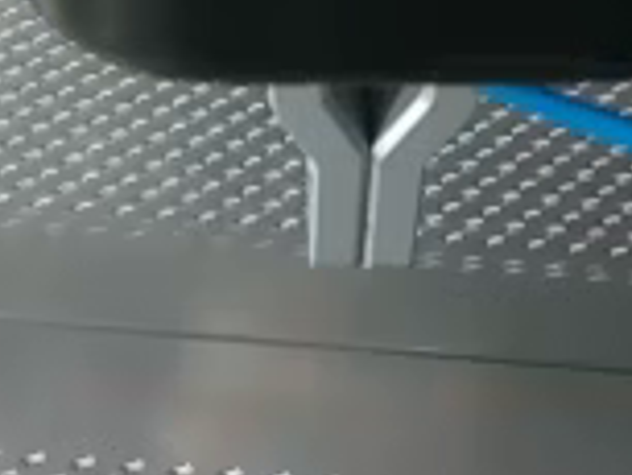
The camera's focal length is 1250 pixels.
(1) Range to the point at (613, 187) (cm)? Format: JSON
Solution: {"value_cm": 64.4}
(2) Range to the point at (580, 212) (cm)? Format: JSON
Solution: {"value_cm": 63.0}
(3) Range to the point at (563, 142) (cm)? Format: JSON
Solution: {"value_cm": 66.2}
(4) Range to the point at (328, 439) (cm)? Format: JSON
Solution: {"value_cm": 52.9}
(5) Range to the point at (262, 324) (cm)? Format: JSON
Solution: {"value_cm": 56.4}
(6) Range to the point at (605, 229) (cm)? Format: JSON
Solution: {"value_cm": 62.4}
